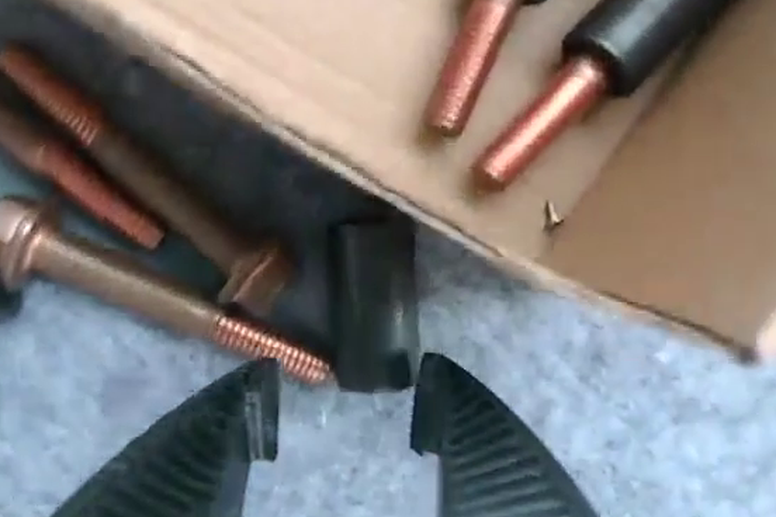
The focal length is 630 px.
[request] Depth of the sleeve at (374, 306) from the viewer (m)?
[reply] Its depth is about 0.126 metres.
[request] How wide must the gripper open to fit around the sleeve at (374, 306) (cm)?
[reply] I'd estimate 1.8 centimetres.
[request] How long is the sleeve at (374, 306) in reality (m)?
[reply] 0.034 metres end to end.
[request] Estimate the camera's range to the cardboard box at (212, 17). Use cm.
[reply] About 13.3 centimetres from the camera.
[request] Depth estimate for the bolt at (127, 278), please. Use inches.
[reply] Approximately 5.1 inches.
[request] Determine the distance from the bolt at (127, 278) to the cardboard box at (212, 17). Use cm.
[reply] They're about 5.7 centimetres apart.
